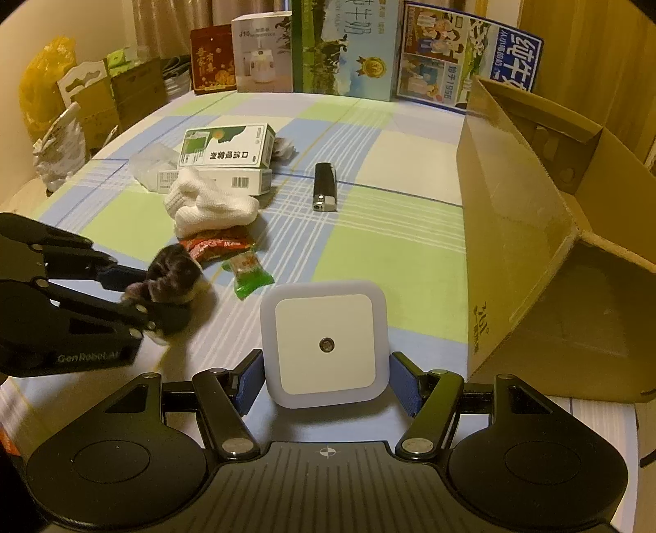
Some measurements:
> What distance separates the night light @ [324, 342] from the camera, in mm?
~132 millimetres
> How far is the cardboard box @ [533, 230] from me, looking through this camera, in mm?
~124 millimetres
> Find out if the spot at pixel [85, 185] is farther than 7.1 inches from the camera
Yep
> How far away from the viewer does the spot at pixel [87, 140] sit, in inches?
~35.5 inches
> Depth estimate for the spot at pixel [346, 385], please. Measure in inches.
~5.0 inches
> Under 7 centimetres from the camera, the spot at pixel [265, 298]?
Nope
